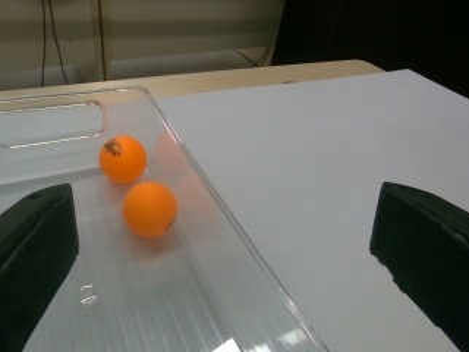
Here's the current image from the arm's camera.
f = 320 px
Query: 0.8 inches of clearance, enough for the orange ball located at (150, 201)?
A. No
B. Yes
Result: A.
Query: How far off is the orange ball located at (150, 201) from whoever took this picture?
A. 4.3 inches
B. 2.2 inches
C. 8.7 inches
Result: C.
